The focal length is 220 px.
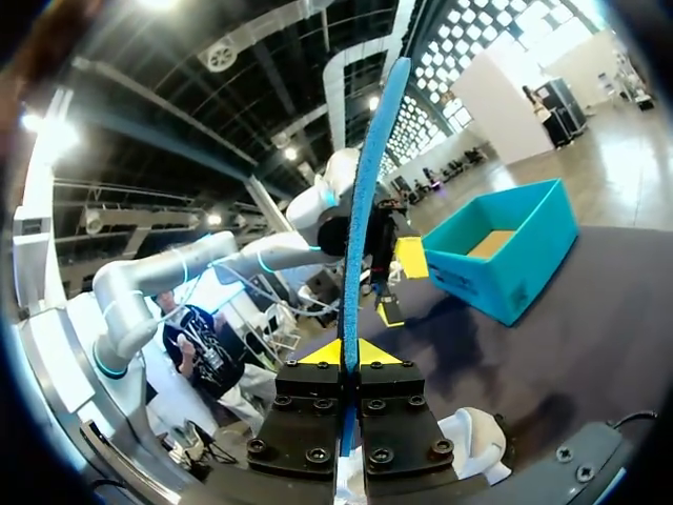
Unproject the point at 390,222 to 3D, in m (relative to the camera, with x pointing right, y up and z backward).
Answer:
(0.046, 0.042, -0.253)

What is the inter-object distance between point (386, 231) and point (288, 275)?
311.5 centimetres

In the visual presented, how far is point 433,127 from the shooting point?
5779mm

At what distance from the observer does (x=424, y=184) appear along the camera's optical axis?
22.779 ft

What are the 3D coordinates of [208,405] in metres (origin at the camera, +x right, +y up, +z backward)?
(-1.928, -1.981, -2.034)

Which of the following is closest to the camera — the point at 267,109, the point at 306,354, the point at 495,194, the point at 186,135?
the point at 495,194

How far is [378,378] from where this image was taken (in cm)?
7.5

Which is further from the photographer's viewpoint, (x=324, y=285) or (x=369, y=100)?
(x=369, y=100)

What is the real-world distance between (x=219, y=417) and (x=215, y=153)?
217.26 inches

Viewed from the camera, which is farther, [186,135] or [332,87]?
[332,87]

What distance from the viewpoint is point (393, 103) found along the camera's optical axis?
0.204 ft

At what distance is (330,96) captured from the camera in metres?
4.592

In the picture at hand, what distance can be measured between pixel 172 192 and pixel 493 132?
8095mm

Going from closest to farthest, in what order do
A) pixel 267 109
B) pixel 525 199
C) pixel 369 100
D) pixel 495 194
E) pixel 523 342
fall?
pixel 523 342
pixel 525 199
pixel 495 194
pixel 267 109
pixel 369 100

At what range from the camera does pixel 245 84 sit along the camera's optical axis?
3175 millimetres

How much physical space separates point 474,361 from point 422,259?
247mm

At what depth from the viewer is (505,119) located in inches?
130.58

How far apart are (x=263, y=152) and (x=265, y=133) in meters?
0.709

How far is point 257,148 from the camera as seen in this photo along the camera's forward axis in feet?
17.228

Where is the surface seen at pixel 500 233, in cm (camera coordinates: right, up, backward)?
(47.7, 8.3, -59.4)

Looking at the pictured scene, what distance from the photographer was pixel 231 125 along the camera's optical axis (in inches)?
157.01

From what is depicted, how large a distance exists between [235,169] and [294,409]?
6.406 metres

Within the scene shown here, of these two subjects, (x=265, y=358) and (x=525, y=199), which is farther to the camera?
(x=265, y=358)
